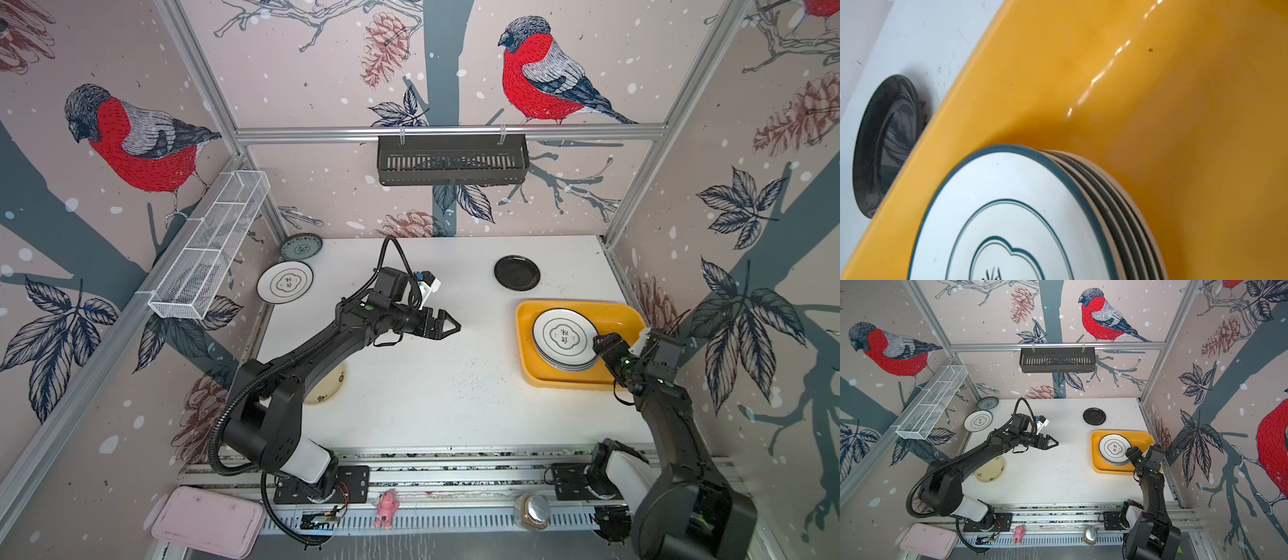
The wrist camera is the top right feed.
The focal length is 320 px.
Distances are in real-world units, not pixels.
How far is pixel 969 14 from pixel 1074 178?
0.828ft

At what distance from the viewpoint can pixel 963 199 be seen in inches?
8.02

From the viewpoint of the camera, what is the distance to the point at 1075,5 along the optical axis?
0.587 ft

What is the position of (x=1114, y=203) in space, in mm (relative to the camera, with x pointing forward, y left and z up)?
(144, -24, -28)

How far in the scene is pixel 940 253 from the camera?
217 mm

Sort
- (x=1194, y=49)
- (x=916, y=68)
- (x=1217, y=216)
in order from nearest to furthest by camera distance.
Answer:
(x=1217, y=216) < (x=1194, y=49) < (x=916, y=68)

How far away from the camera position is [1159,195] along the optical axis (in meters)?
0.17

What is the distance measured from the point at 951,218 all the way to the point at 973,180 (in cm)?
3.6

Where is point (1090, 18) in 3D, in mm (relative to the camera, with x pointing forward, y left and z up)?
(186, -16, 63)

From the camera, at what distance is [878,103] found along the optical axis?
40.0 cm

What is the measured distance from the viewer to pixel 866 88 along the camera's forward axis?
48.0 cm

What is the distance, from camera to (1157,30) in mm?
191

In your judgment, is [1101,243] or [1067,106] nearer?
[1101,243]

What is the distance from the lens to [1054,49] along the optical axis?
0.19 meters

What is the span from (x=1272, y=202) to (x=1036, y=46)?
0.14m

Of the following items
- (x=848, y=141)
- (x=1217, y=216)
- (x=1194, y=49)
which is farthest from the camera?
(x=848, y=141)

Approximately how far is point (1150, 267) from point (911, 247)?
0.624 feet

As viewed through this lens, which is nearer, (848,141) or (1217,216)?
(1217,216)

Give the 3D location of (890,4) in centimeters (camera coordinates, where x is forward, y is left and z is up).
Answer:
(49.1, 24.0, 17.3)

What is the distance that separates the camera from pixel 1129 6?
0.19 m

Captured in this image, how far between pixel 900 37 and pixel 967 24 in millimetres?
149

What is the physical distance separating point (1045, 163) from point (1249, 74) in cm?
10.8

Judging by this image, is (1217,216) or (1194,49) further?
(1194,49)
